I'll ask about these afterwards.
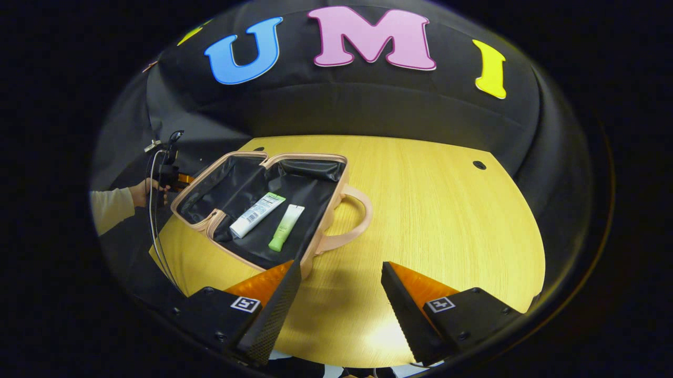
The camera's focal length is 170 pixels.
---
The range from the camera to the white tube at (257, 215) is 34 cm.
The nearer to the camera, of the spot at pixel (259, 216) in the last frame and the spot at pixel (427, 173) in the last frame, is the spot at pixel (259, 216) in the last frame.
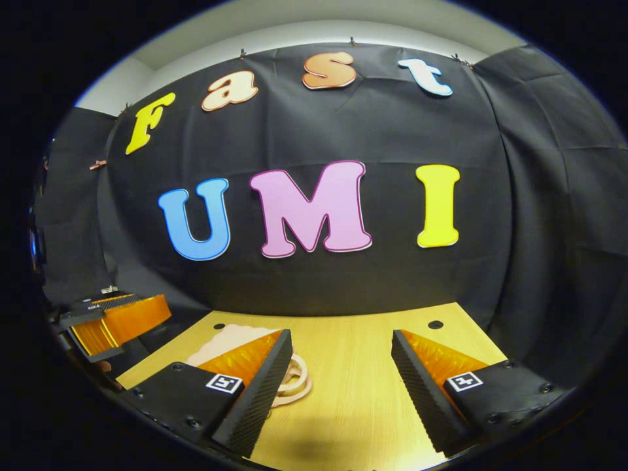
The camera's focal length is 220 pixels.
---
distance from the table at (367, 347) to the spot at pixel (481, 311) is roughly 59 cm
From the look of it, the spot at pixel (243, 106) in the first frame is 49 cm from the camera.
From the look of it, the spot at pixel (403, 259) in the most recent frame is 65 cm from the camera.
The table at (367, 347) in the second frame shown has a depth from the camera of 56 cm.
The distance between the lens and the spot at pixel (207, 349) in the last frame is 57 cm.
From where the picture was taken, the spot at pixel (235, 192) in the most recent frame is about 67 cm away.
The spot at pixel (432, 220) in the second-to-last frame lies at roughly 32 cm from the camera.
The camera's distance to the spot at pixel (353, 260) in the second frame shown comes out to 67 cm.
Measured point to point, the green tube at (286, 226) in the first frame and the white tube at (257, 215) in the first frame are 8 cm apart.
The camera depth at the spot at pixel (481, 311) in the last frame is 65 cm.
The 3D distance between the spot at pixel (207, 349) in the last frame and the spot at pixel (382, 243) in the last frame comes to 76 cm.
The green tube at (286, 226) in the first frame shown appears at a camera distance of 33 cm.
